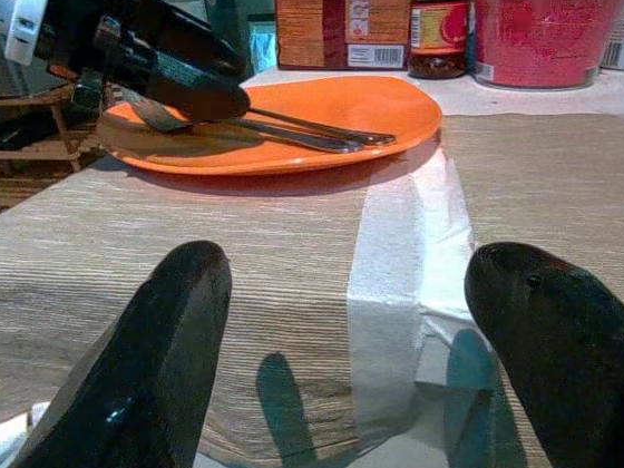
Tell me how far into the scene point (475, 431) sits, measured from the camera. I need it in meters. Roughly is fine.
0.17 m
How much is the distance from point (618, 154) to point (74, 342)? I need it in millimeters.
288 mm
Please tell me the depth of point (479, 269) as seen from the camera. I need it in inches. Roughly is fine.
4 in
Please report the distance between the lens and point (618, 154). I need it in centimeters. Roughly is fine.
24 cm
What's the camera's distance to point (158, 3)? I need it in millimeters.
237 mm
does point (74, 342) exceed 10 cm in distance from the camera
yes
